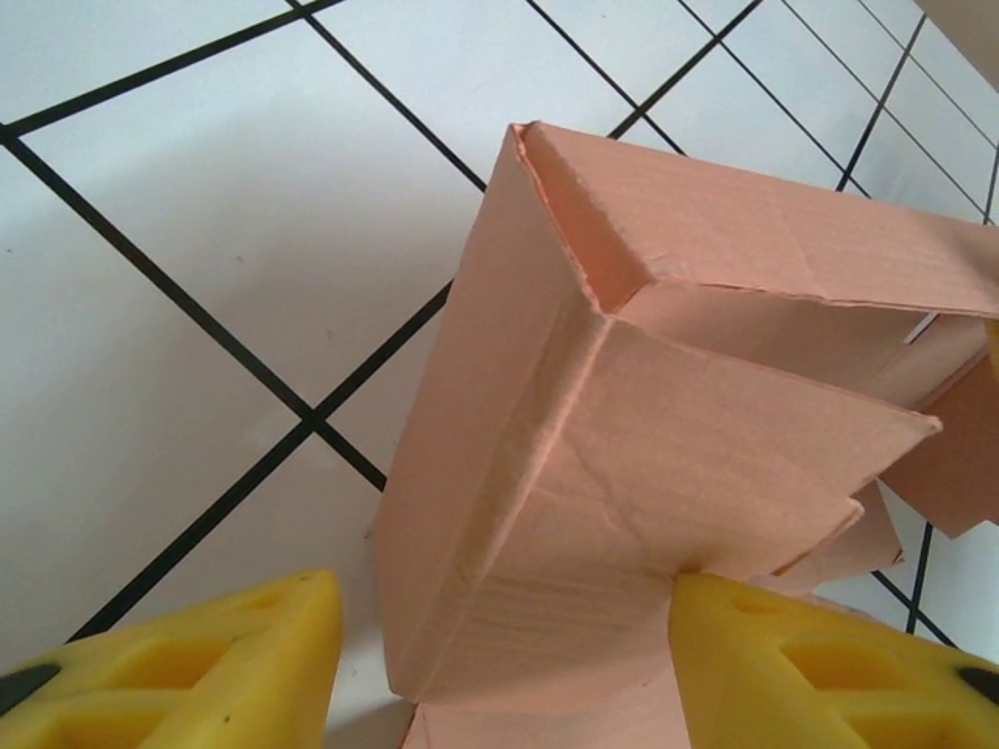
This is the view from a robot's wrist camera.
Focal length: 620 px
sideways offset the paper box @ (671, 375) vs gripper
Right: 1.7 cm
